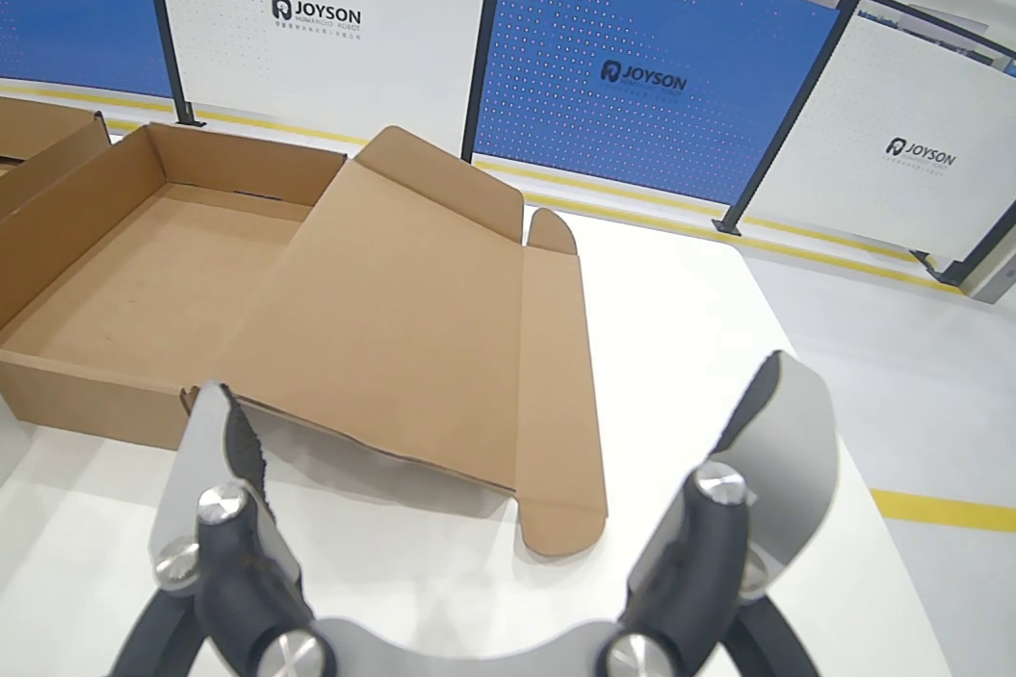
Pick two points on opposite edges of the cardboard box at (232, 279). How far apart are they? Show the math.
True size ≈ 48.2 cm
Endpoints: (1, 220), (591, 372)
Size in pixels = √((591 - 1)² + (372 - 220)²) = 609 px
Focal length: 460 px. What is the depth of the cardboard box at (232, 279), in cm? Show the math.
Distance from the camera = focal length × true size / size in pixels = 460 × 48.2 / 609 = 36.4 cm
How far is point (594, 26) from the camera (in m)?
1.91
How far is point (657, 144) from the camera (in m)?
2.24
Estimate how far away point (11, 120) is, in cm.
45.0
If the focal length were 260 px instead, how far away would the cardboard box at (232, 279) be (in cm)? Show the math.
Distance from the camera = focal length × true size / size in pixels = 260 × 48.2 / 609 = 20.6 cm
